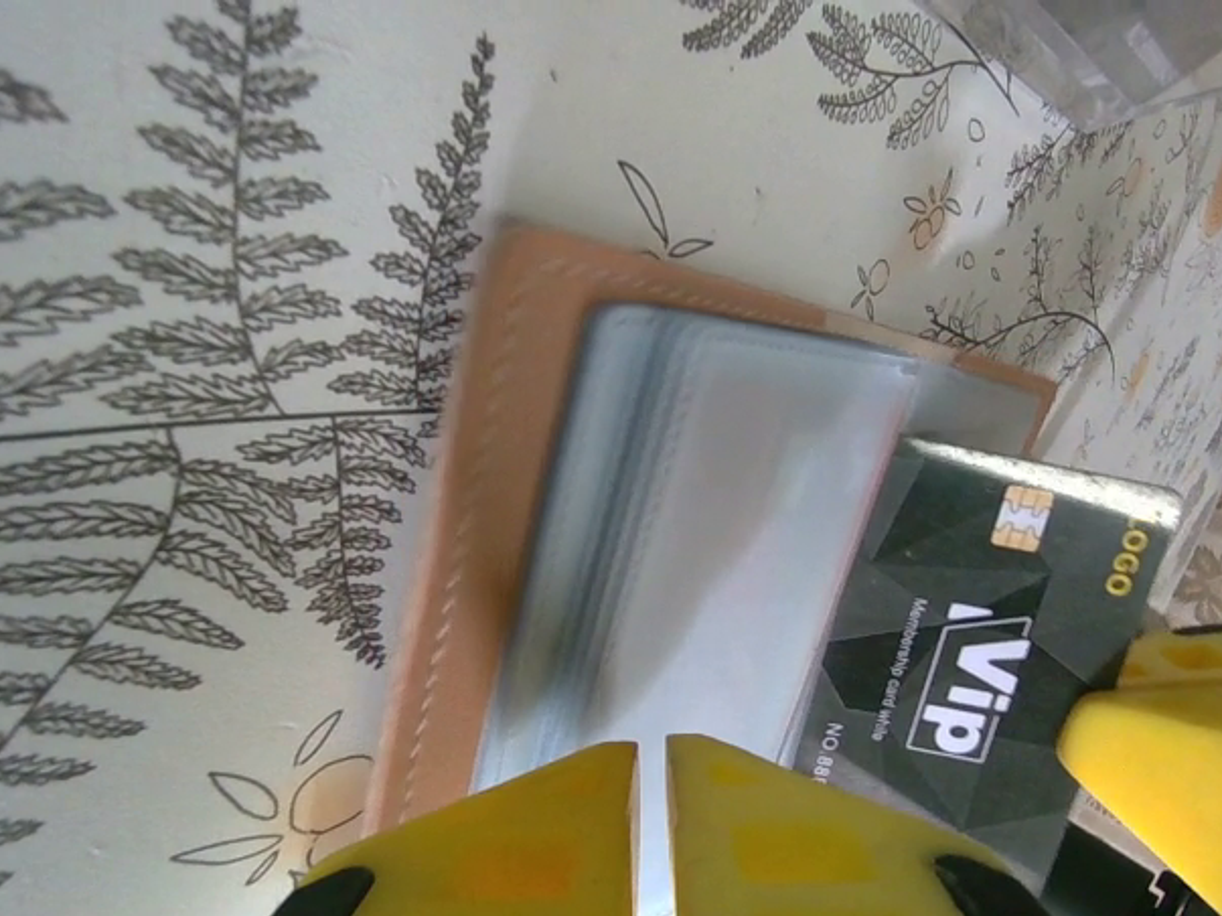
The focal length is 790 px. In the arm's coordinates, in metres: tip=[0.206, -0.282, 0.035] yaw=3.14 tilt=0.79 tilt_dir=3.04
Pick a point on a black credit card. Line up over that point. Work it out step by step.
Black credit card: at (998, 588)
Going straight down, the gripper lands at: (612, 743)
Gap right in the picture ≈ 0.071 m
Gap up in the picture ≈ -0.005 m, after correcting for the viewing angle (in raw pixels, the point is above the landing spot)
Picture right, in the arm's axes = (cos(yaw), sin(yaw)) = (cos(3.14), sin(3.14)) = (-1.000, 0.002)
Picture up, in the arm's axes = (-sin(yaw), cos(yaw)) = (-0.002, -1.000)
Move = gap right * picture right + gap up * picture up = 0.071 * (-1.000, 0.002) + (-0.005) * (-0.002, -1.000) = (-0.071, 0.005) m
Goal = tip + move = (0.206, -0.282) + (-0.071, 0.005) = (0.135, -0.277) m
Length of the move = sqrt((-0.071)^2 + 0.005^2) = 0.071 m
Lined up to begin with (within 0.02 m)? 0.071 >= 0.02, so no
